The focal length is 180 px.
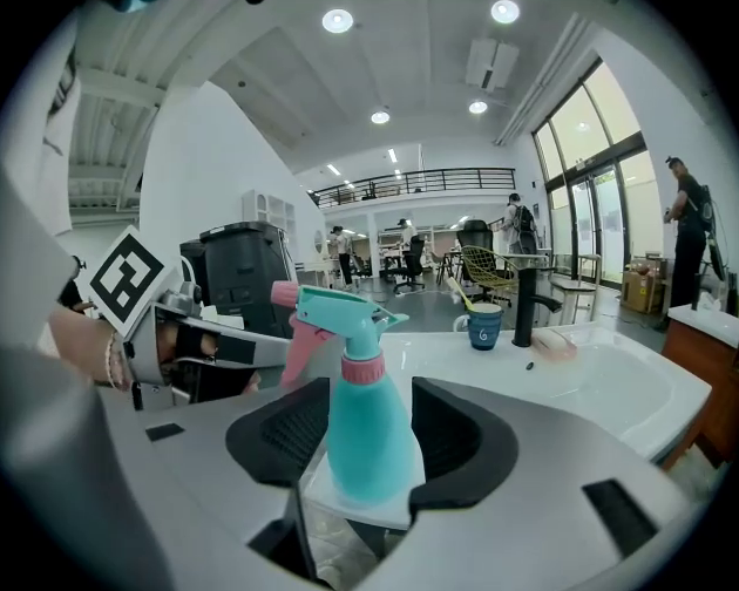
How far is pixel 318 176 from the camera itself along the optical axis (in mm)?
5274

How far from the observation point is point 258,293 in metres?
1.086

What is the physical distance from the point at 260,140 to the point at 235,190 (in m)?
1.283

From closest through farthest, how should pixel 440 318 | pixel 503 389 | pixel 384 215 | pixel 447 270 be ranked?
pixel 503 389, pixel 440 318, pixel 447 270, pixel 384 215

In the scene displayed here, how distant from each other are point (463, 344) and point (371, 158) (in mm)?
6414

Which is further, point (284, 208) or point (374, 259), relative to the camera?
point (374, 259)

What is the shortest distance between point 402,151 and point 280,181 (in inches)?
163.05

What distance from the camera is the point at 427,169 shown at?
4712 millimetres

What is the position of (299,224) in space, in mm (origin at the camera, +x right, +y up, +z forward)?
(-1478, 1500, 3439)

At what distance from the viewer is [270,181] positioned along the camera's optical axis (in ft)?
8.474

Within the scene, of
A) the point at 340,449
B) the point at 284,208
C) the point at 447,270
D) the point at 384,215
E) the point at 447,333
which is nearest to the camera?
the point at 340,449

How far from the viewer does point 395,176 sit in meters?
5.150

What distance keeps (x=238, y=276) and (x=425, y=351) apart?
1238 mm

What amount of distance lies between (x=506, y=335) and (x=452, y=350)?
16.2 centimetres

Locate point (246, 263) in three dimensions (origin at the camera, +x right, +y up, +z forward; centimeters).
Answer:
(-82.7, 21.5, 104.3)

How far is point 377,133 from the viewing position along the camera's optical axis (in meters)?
4.162

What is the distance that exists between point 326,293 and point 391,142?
250.75 inches

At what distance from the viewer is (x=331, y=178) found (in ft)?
17.588

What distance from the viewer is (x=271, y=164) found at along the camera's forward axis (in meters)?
2.559

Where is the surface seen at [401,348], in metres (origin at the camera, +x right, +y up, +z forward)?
(0.076, -0.126, 0.405)

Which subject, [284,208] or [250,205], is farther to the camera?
[284,208]

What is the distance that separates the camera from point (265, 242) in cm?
110.4

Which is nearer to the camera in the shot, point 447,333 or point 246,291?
point 447,333
